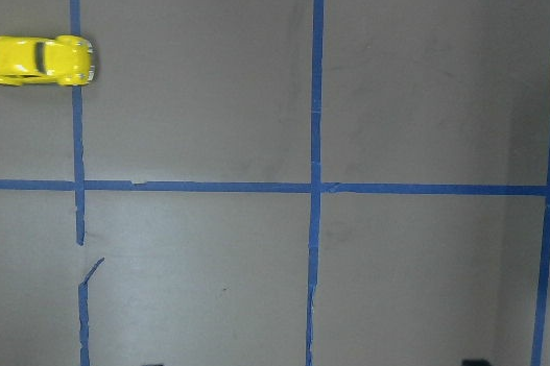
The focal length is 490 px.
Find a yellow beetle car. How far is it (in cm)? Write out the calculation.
Position in the image: (12, 59)
Edges: (36, 38), (36, 82)
Size in pixels = 82 − 38 = 44 px
True size ≈ 4.3 cm
Depth = focal length × true size / size in pixels = 490 × 4.3 / 44 = 47.9 cm
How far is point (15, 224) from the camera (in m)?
0.518
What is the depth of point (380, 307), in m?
0.514
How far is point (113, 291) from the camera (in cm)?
52.3
